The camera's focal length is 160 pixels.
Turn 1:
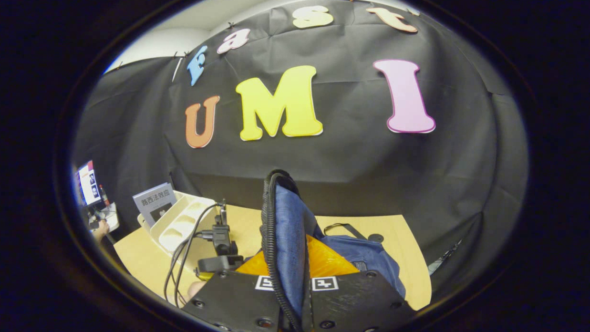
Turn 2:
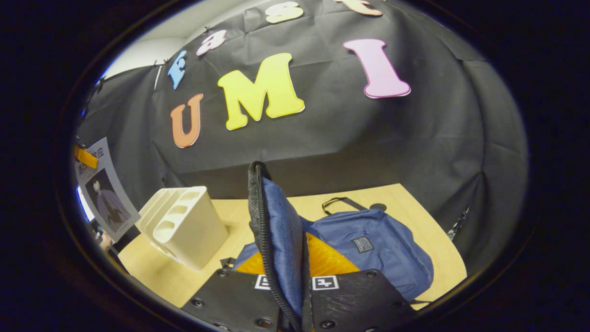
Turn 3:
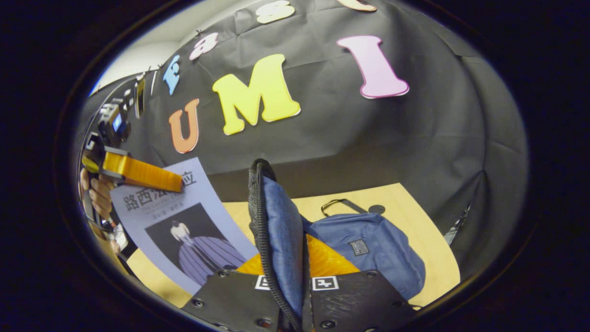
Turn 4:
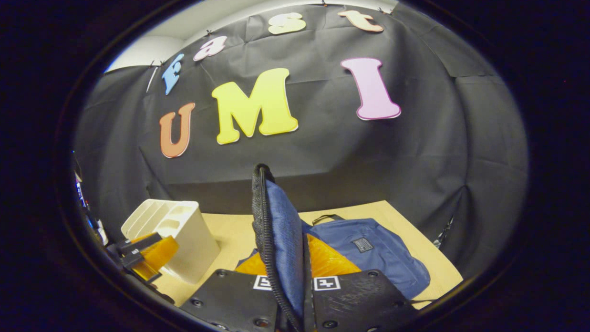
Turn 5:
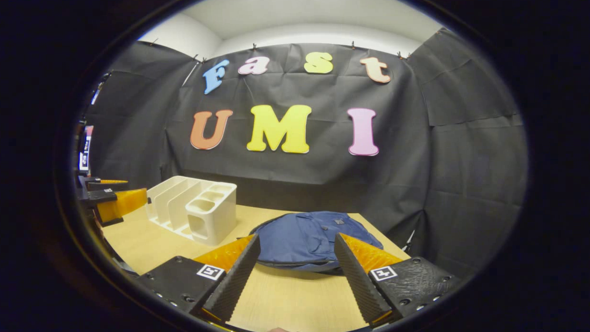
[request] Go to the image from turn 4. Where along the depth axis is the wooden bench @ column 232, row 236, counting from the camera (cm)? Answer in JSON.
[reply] {"value_cm": 46.1}
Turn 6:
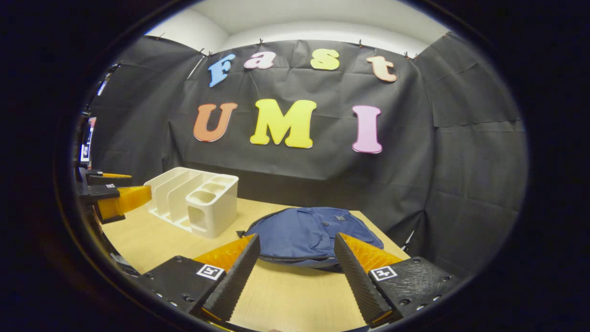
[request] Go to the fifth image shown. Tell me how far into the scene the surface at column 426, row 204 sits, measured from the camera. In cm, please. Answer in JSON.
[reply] {"value_cm": 67.4}
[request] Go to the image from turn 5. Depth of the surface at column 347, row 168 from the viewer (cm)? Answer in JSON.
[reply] {"value_cm": 82.1}
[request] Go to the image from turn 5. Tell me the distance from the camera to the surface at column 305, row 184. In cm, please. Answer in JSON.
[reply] {"value_cm": 83.8}
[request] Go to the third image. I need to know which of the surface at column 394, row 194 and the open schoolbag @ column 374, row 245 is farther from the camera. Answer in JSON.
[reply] {"value": "surface at column 394, row 194"}
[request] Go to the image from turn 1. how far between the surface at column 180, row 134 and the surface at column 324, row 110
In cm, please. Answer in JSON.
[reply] {"value_cm": 81.9}
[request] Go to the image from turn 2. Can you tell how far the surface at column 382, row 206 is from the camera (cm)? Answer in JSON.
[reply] {"value_cm": 42.9}
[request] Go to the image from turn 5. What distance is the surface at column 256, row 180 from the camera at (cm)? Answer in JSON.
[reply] {"value_cm": 86.0}
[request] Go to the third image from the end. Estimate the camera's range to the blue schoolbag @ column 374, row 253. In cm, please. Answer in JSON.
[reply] {"value_cm": 25.3}
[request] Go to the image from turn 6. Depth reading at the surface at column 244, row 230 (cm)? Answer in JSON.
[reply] {"value_cm": 48.2}
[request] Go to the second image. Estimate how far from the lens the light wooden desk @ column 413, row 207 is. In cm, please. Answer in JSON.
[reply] {"value_cm": 36.9}
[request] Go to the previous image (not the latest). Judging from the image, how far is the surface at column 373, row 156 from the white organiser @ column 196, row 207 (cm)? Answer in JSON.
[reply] {"value_cm": 88.3}
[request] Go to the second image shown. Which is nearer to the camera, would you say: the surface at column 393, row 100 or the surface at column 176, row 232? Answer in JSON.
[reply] {"value": "surface at column 176, row 232"}
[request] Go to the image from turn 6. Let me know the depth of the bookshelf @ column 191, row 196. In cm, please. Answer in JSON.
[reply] {"value_cm": 41.0}
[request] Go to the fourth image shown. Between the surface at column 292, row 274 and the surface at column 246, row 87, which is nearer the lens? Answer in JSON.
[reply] {"value": "surface at column 292, row 274"}
